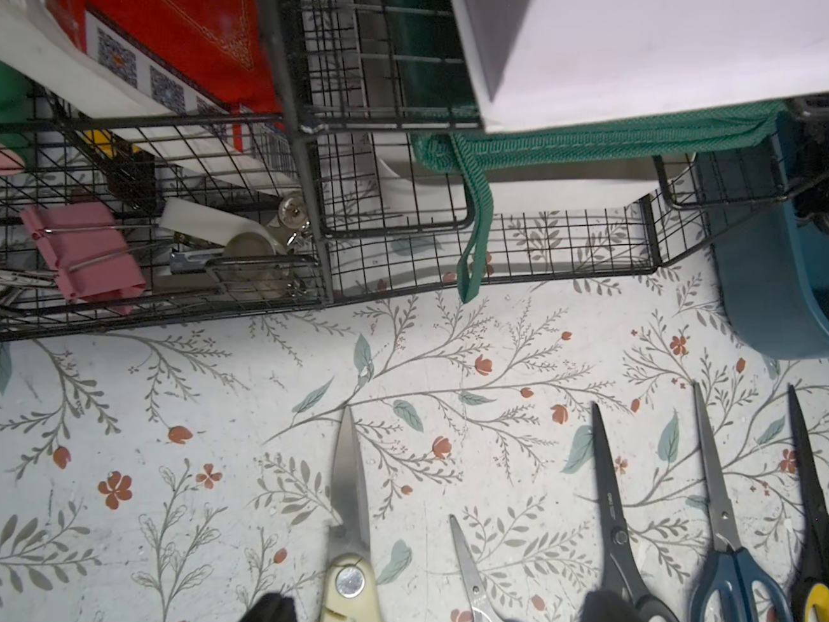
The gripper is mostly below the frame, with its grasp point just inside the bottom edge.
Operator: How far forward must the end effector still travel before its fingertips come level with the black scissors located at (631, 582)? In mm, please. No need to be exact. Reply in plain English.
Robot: 115 mm.
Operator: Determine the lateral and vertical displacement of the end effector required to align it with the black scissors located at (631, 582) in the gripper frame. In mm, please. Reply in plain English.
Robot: You'd move 120 mm right and 136 mm down.
